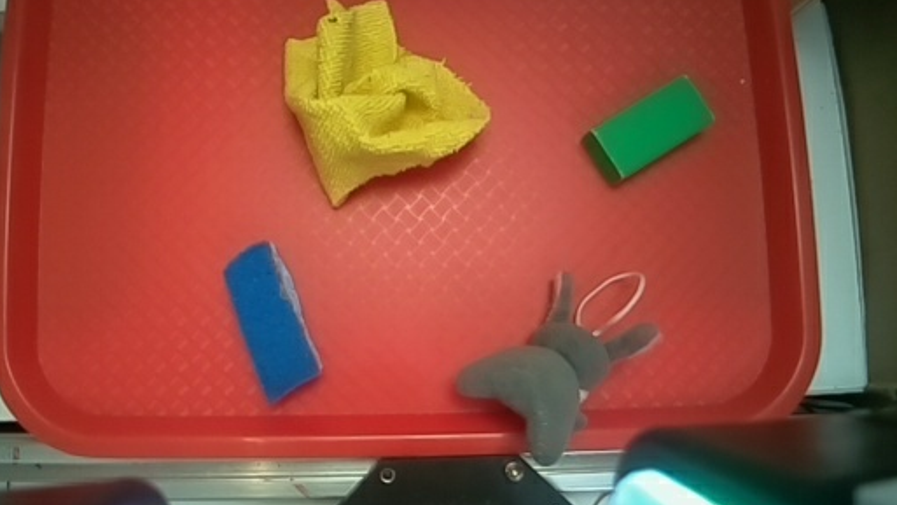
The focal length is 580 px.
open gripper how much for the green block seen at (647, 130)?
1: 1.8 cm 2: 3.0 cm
2
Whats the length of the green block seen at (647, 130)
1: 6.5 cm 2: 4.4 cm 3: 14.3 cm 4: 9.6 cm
1
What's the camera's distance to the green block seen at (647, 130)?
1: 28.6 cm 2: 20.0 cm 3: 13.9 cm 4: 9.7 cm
1
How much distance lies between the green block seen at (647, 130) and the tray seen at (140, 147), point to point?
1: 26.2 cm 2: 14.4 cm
1
